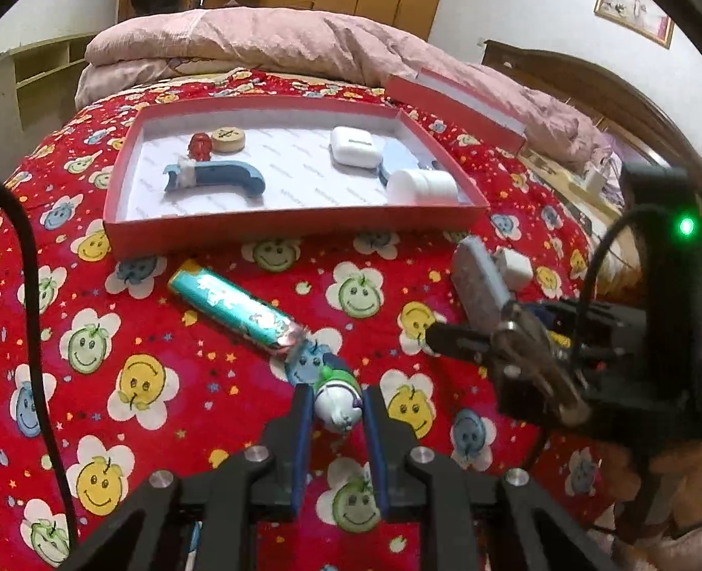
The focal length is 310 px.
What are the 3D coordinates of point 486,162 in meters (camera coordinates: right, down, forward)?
(0.166, -0.153, 0.337)

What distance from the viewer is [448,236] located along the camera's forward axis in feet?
0.829

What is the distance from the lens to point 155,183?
7.62 inches

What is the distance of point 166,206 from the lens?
183 millimetres

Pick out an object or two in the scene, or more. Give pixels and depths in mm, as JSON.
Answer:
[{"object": "red smiley-flower bedspread", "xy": [144, 384], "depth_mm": 120}, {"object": "long teal foil-wrapped bar", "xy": [235, 307], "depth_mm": 149}]

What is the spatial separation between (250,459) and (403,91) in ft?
2.023

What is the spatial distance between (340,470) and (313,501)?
0.77 inches

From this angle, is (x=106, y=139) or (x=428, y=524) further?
(x=106, y=139)

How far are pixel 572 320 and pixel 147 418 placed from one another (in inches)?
9.53

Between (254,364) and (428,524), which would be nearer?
(428,524)

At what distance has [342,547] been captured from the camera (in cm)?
10.2

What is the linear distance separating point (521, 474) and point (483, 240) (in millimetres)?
234

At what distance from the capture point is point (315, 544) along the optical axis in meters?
0.100

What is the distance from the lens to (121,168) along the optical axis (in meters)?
0.162

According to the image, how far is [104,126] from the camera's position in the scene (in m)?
0.250

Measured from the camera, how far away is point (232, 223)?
0.531 feet

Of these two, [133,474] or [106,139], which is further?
[106,139]

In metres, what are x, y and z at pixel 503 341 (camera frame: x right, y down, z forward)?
(0.052, 0.018, 0.095)
